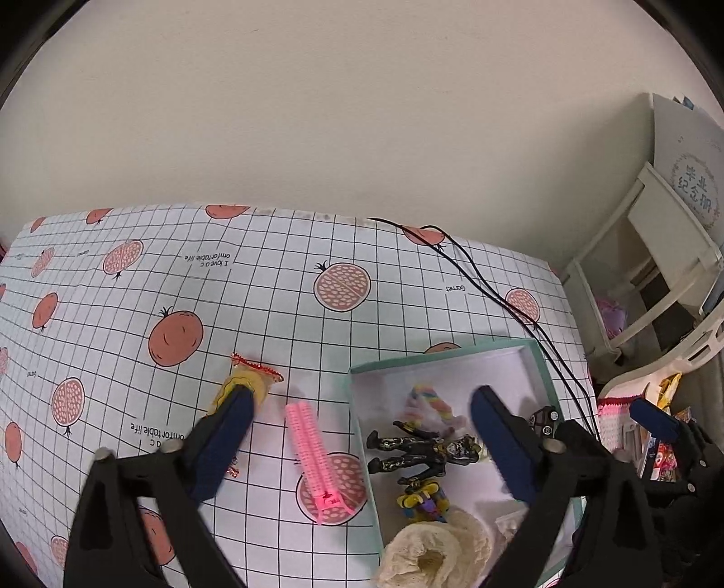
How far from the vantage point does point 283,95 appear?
0.267 metres

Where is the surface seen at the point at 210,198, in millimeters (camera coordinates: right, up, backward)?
(-248, 188, -387)

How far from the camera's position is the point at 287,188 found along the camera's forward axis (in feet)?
1.271

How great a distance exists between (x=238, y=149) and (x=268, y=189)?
8.2 centimetres

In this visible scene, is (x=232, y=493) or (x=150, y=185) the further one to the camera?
(x=150, y=185)

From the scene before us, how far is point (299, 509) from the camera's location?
19.0 centimetres

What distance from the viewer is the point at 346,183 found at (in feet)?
1.259

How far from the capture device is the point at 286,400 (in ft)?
0.787

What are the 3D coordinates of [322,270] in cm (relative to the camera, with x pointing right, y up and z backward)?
(-4.4, 4.9, -32.4)

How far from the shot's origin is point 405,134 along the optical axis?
0.316 meters

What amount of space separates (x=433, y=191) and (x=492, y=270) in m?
0.149

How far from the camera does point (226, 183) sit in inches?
14.57

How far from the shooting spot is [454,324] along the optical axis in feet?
1.033

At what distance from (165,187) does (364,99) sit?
1.162 feet

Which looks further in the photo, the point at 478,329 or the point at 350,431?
the point at 478,329

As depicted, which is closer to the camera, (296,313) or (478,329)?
(296,313)

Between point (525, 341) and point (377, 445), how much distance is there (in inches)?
8.31

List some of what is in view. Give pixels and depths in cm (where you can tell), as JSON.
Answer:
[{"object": "pomegranate-print tablecloth", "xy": [254, 293], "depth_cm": 29.2}, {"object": "rainbow twist", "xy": [429, 400]}, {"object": "pink comb", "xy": [316, 456], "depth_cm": 20.0}, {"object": "yellow snack packet", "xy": [247, 384]}, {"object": "teal-rimmed white box", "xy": [540, 357], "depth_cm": 27.8}]
